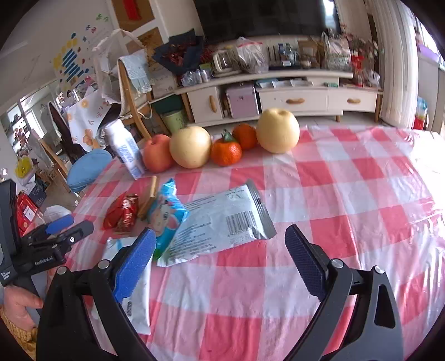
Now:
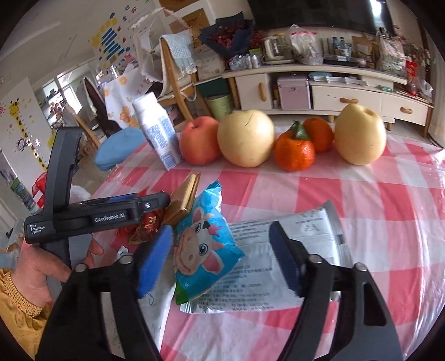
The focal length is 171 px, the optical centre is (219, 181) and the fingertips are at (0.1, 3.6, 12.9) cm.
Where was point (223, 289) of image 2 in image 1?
[182, 242]
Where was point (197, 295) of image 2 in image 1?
[166, 249]
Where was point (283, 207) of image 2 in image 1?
[220, 190]
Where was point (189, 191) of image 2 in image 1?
[154, 186]
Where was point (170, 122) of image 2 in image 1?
[134, 141]
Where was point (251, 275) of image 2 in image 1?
[198, 229]
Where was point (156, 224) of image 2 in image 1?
[132, 219]
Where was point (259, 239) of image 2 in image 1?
[201, 208]
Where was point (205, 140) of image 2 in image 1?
[161, 153]
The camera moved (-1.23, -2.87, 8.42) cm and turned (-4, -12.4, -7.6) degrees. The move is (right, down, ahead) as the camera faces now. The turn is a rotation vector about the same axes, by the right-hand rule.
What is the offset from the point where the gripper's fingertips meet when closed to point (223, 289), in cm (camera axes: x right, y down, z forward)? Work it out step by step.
In image 1: (182, 242)
Lens distortion: too large to triangulate
Estimated depth ≈ 11.2 cm
Right of the camera ≈ 0.3 cm
Down from the camera ≈ 8.3 cm
Offset = (right, down, depth) − fingertips = (0.3, 8.3, 11.2) − (0.1, 3.6, 12.9) = (0.2, 4.7, -1.7) cm
Is that point where the fingertips would close? no
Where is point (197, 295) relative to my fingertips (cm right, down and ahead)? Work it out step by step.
In image 1: (166, 249)
Lens distortion: too large to triangulate
Estimated depth ≈ 10.7 cm
Right of the camera ≈ -1.7 cm
Down from the camera ≈ 8.6 cm
Offset = (right, down, depth) − fingertips = (-1.7, 8.6, 10.7) − (0.1, 3.6, 12.9) = (-1.8, 5.0, -2.2) cm
Is that point where the fingertips would close? no
